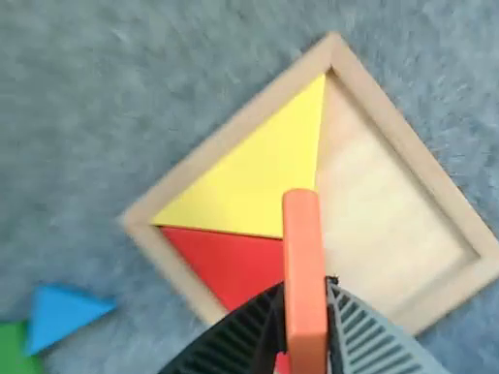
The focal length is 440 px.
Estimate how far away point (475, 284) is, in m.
0.189
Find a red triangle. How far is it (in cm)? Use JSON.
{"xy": [227, 265], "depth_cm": 19.5}
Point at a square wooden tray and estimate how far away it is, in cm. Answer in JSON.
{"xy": [422, 160], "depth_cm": 18.5}
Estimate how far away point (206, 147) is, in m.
0.189
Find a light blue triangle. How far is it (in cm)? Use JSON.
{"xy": [64, 308], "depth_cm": 20.1}
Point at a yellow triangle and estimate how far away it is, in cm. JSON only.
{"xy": [258, 174], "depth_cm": 18.8}
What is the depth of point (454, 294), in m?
0.190
